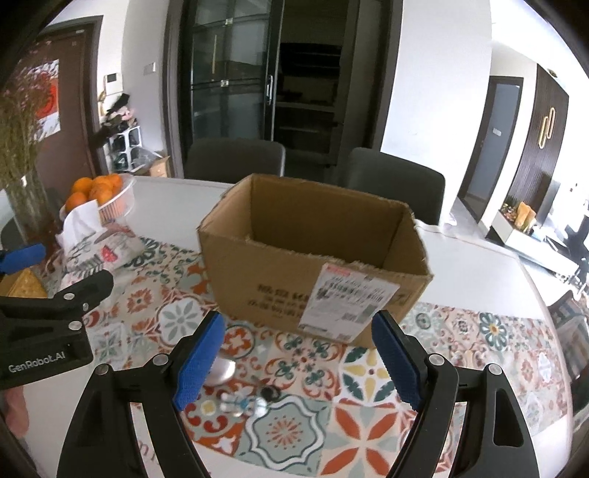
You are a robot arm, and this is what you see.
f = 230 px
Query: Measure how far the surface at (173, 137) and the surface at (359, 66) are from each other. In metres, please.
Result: 1.439 m
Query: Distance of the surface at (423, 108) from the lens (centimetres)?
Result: 95.4 cm
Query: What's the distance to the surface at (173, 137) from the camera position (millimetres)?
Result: 1411 mm
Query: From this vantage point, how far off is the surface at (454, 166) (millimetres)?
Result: 1113 mm
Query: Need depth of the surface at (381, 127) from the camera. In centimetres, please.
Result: 109.6 cm
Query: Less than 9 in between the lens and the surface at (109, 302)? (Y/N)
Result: N
